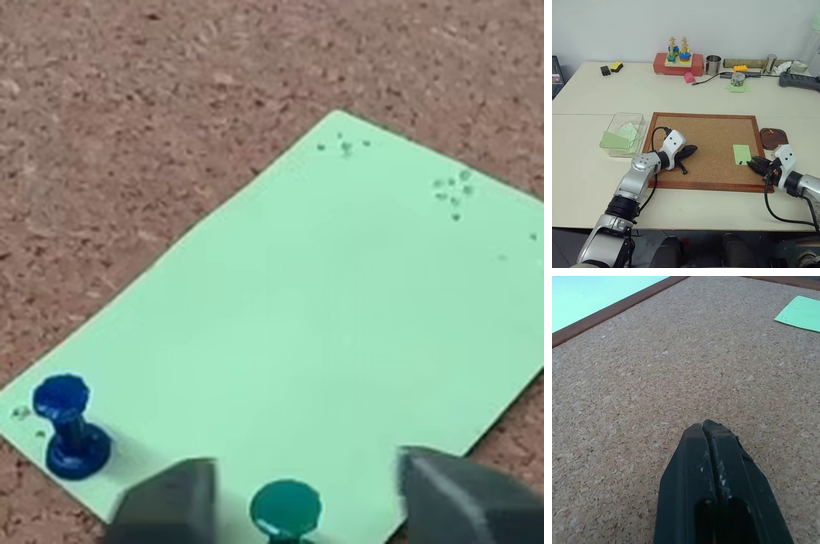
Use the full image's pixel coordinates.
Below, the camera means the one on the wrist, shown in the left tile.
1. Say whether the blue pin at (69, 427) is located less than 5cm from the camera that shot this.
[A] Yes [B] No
[B] No
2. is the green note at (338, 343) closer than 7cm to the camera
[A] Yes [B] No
[B] No
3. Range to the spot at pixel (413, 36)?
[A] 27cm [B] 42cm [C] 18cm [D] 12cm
[C] 18cm
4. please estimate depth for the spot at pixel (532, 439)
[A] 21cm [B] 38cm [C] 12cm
[C] 12cm
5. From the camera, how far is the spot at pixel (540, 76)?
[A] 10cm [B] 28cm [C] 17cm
[C] 17cm
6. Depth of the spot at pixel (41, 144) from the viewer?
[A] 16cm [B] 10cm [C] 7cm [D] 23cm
[A] 16cm
